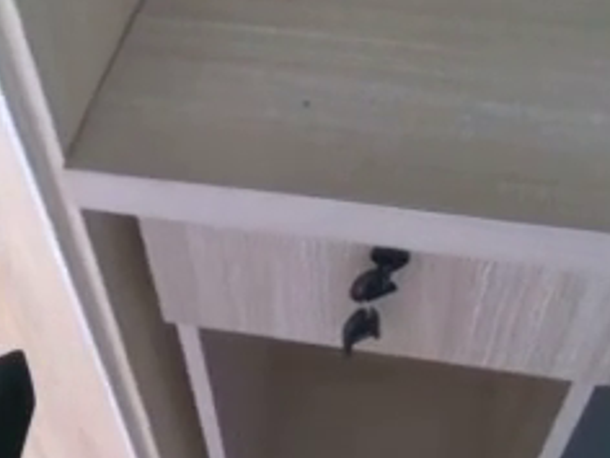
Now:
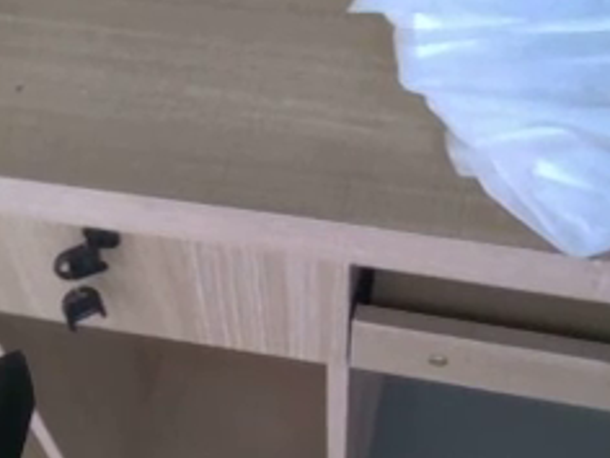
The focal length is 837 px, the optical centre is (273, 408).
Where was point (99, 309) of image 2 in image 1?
[374, 331]
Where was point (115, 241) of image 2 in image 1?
[402, 261]
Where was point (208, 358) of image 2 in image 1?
[332, 369]
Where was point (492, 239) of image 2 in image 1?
out of view
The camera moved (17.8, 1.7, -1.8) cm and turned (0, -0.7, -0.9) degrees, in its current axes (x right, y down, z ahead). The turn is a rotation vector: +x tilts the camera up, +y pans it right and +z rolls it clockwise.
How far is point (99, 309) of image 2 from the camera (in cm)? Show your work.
Match in image 1: (374, 331)
Lens distortion: small
Without the rotation = (374, 331) rotated by (0, 0.7, 0.9) degrees = (386, 333)
Shift in x = 386 - 99 = 287 px
Pixels from centre = 386 - 273 = 113 px
Depth = (focal length * move right - pixels from centre * move ahead) / shift = (837 * 17.8 - 113 * (-1.8)) / 287 = (14898.6 - (-203.4)) / 287 = 15102 / 287 = 52.6 cm
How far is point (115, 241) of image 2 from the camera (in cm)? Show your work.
Match in image 1: (402, 261)
Lens distortion: small
Without the rotation = (402, 261) rotated by (0, 0.7, 0.9) degrees = (415, 263)
Shift in x = 415 - 115 = 300 px
Pixels from centre = 415 - 273 = 142 px
Depth = (focal length * move right - pixels from centre * move ahead) / shift = (837 * 17.8 - 142 * (-1.8)) / 300 = (14898.6 - (-255.6)) / 300 = 15154.2 / 300 = 50.5 cm
